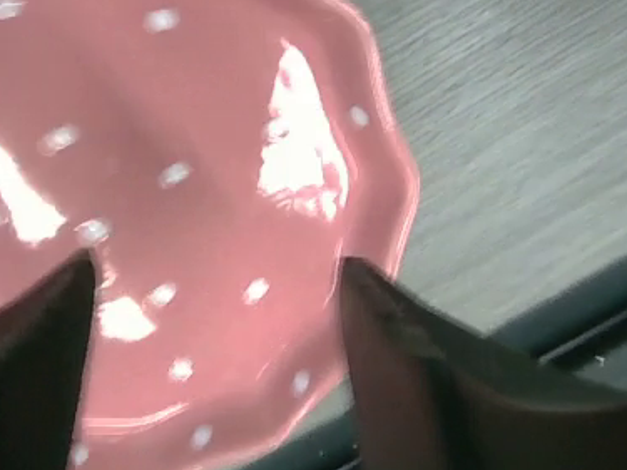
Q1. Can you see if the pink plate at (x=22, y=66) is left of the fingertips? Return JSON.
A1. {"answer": true}

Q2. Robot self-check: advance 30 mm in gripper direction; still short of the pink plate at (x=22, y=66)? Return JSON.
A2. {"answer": true}

